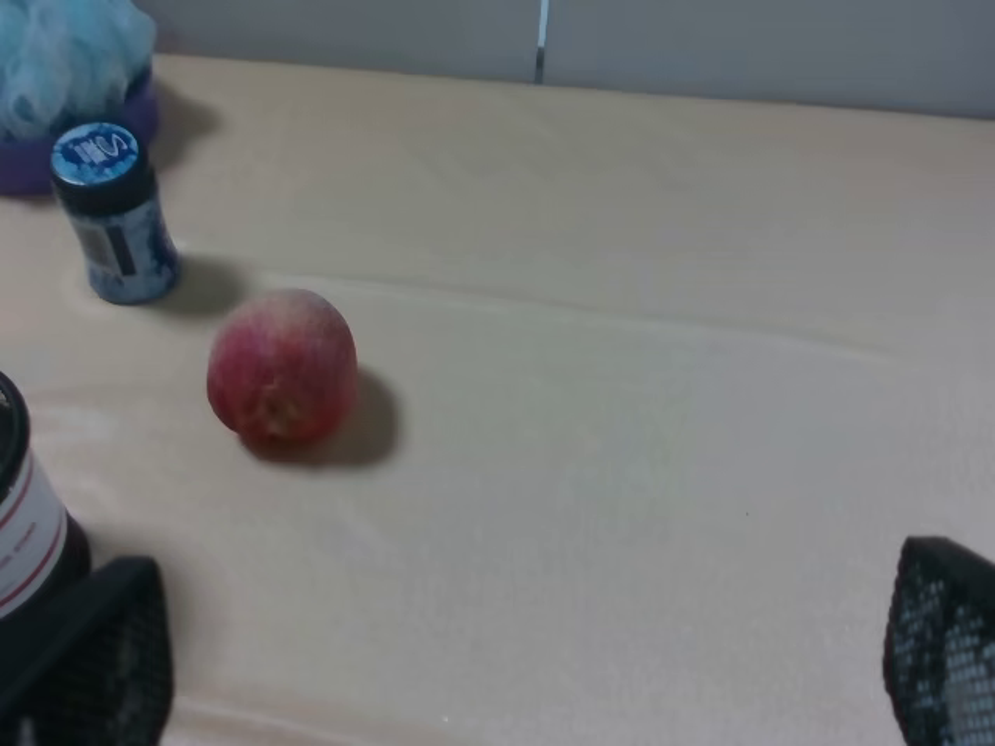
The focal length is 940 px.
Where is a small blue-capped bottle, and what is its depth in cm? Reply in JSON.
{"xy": [104, 185], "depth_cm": 46.1}
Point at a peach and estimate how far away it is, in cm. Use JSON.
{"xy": [282, 369], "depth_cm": 42.2}
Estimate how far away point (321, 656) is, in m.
0.40
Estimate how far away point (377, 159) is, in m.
0.62
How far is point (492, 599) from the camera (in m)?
0.42
